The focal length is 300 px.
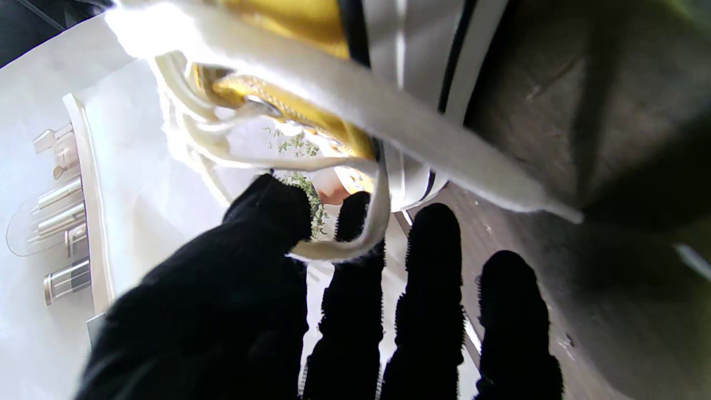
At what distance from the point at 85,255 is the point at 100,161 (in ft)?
0.613

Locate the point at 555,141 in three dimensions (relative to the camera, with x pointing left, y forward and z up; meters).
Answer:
(-0.046, 0.065, 0.016)

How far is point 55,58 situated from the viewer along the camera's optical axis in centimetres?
64.0

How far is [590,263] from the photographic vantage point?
0.074 m

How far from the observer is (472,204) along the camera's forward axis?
13.8 centimetres

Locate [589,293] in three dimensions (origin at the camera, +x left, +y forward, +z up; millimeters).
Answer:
(-65, 80, -21)

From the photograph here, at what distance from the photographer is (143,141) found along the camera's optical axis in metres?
0.600

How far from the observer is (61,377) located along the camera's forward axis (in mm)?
507

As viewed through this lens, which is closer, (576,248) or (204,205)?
(576,248)

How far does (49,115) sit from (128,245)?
1.153 feet

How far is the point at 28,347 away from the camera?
526 millimetres

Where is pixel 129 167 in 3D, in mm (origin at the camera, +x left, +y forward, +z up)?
(423, 592, 95)

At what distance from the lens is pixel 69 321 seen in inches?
20.94

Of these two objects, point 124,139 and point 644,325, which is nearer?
point 644,325

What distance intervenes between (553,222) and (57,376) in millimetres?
747

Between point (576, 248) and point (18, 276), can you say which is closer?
point (576, 248)

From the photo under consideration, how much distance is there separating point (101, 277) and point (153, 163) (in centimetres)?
23.0

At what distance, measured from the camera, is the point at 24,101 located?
63.1cm

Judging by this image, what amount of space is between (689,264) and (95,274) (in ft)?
2.377

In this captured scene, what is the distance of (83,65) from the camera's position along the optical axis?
63.5cm

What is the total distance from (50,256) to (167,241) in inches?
9.33
